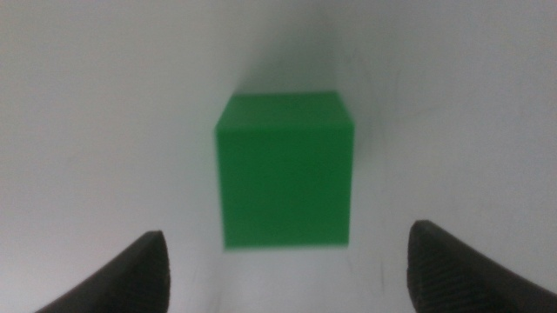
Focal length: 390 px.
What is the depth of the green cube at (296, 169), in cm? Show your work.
True span ~ 5.1 cm
Edge pixels: (219, 172), (352, 168)
Apparent span = sqrt((352 - 219)**2 + (172 - 168)**2) = 133 px
Depth = focal length * true span / apparent span = 390 * 5.1 / 133 = 15.0 cm
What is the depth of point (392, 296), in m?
0.217
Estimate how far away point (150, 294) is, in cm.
10.5
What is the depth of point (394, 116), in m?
0.181
